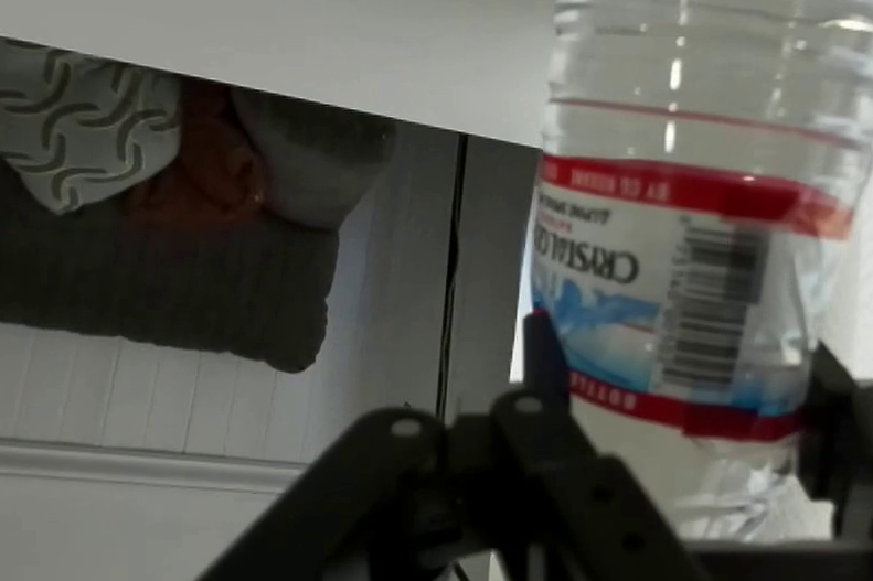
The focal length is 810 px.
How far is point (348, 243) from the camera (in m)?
1.82
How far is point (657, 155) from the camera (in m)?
0.12
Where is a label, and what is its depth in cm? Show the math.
Position in the image: (685, 253)
Opposite edges: (532, 276), (816, 320)
Span in pixels = √((816 − 532)² + (320 − 276)²) = 287 px
Actual span ≈ 4.8 cm
Depth = focal length × actual span ÷ span in pixels = 810 × 4.8 ÷ 287 = 13.5 cm
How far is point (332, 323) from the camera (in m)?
1.82
